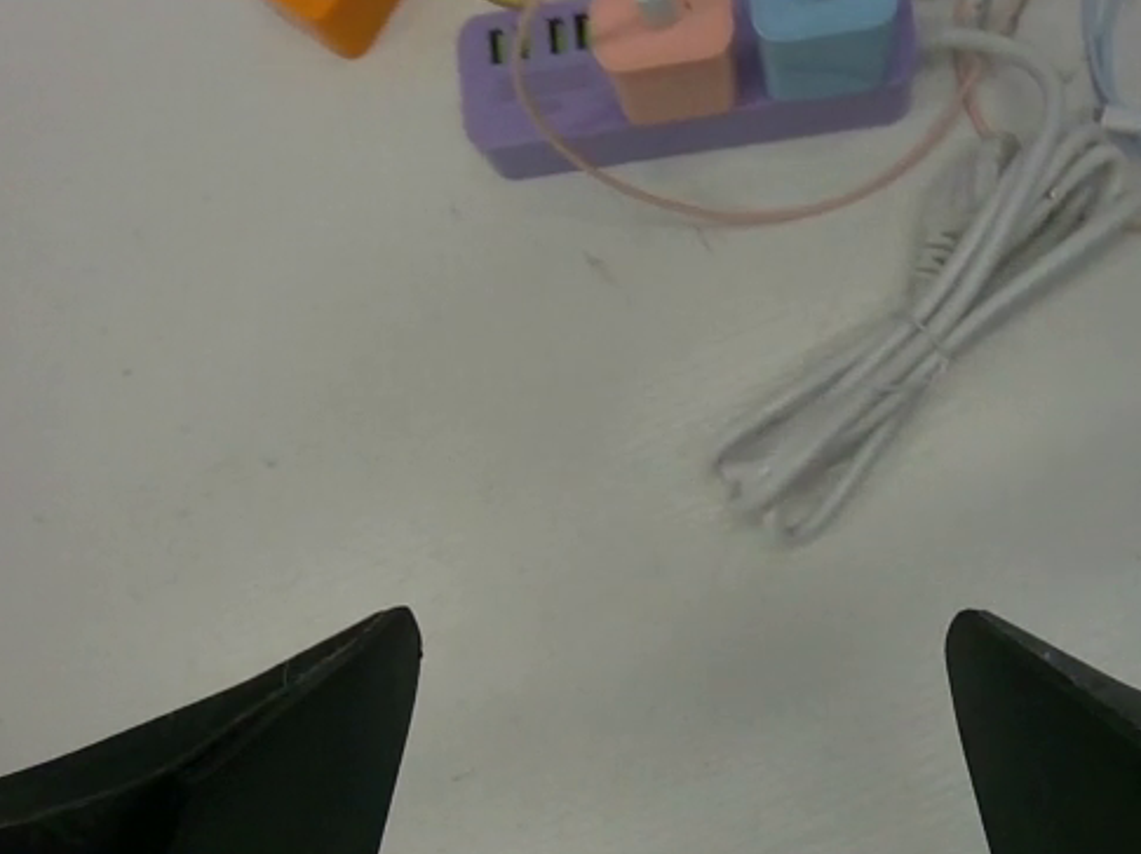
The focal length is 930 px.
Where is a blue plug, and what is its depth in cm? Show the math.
Pixel: (827, 24)
Opposite edges: (754, 24), (898, 24)
Span in the image = 898 - 754 = 144 px
True span ≈ 4.2 cm
Depth = focal length × true span / span in the image = 930 × 4.2 / 144 = 27.1 cm
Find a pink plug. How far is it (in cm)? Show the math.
Pixel: (667, 45)
Opposite edges: (597, 58), (736, 35)
Span in the image = √((736 - 597)² + (58 - 35)²) = 141 px
True span ≈ 4.2 cm
Depth = focal length × true span / span in the image = 930 × 4.2 / 141 = 27.7 cm
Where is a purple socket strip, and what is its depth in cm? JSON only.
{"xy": [710, 137], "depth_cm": 33.3}
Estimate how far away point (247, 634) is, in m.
0.38
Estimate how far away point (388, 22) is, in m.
0.36
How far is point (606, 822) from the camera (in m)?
0.36
